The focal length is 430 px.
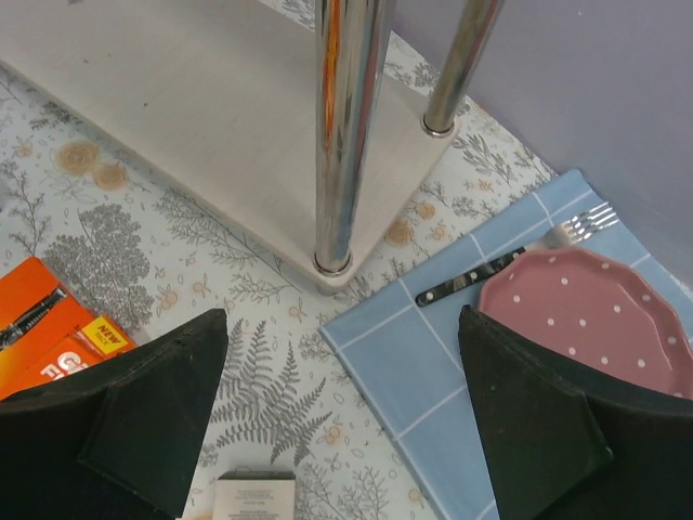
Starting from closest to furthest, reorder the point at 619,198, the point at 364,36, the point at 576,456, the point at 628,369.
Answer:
the point at 576,456, the point at 364,36, the point at 628,369, the point at 619,198

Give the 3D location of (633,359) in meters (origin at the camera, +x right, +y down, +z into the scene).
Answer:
(0.253, 0.083, 0.370)

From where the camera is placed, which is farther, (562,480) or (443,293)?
(443,293)

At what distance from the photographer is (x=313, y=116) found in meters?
0.372

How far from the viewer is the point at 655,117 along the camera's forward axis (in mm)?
349

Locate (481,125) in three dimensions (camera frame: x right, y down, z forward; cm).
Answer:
(14.7, -15.3, 46.3)

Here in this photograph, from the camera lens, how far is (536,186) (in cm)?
44.1

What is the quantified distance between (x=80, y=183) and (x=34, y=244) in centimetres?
7.0

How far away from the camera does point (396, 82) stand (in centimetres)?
39.1

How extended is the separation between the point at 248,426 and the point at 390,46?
0.433 meters

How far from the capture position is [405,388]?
349 mm

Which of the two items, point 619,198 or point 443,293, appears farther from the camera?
point 619,198

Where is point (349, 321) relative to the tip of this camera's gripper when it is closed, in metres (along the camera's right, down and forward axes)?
(0.003, 0.030, 0.219)

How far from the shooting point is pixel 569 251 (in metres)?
0.392

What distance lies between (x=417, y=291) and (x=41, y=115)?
41.7 cm

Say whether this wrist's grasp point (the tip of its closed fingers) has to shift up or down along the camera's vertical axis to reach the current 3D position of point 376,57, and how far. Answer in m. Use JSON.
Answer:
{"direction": "up", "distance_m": 0.094}

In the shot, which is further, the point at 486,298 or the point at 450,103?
the point at 486,298

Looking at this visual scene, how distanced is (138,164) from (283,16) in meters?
0.202

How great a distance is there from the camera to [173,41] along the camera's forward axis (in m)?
0.391

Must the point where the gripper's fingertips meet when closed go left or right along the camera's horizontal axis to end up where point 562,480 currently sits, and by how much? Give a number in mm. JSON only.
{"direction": "right", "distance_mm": 42}

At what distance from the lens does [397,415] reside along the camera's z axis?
33.8cm

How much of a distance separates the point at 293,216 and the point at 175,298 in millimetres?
134

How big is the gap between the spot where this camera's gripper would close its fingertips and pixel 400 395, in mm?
220

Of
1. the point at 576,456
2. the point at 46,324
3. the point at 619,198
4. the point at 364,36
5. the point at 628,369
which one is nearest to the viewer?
the point at 576,456

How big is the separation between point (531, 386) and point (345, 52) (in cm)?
12.1

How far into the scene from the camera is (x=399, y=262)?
15.77 inches

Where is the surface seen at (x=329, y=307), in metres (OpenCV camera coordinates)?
(-0.015, 0.038, 0.381)
